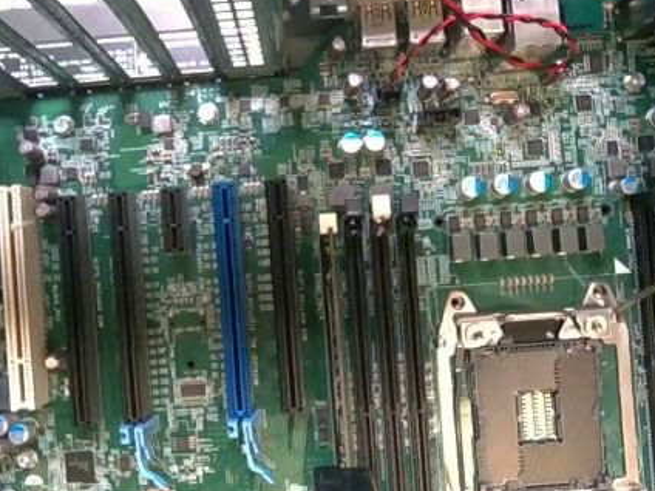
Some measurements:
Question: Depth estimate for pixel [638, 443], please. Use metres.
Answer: About 0.247 metres from the camera.

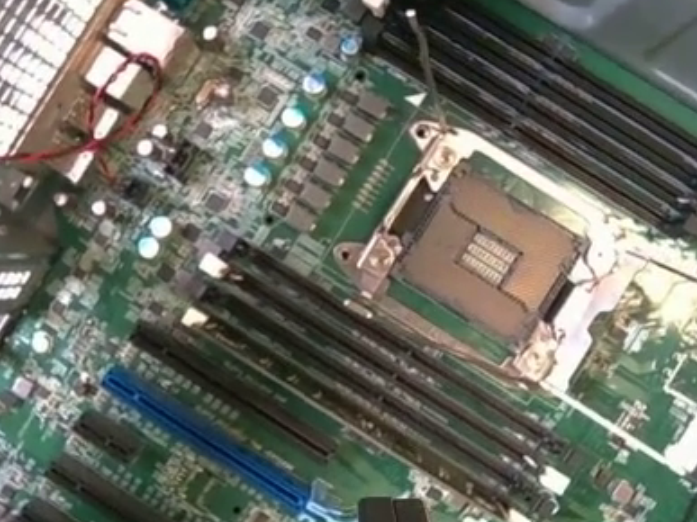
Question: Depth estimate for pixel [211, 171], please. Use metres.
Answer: About 0.279 metres from the camera.

